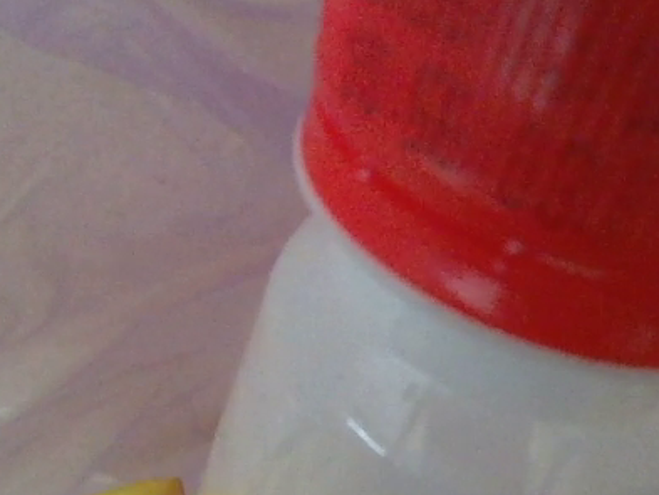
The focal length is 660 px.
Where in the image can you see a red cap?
(594, 108)

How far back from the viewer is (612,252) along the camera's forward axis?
0.168 feet

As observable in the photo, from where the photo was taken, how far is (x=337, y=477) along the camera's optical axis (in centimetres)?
5.4

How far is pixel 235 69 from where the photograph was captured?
0.251m

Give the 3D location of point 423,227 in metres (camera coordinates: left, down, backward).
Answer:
(-0.008, -0.002, -0.055)

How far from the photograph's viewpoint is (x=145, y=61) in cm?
25.5

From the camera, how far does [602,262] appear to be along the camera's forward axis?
5.2 centimetres

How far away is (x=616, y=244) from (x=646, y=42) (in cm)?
1.5

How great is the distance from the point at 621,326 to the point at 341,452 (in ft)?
0.083

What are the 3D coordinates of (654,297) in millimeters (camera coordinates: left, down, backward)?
(-26, 4, -52)

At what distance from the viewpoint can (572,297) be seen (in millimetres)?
52

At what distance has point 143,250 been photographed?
21.2 centimetres

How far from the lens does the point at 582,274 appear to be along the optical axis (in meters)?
0.052
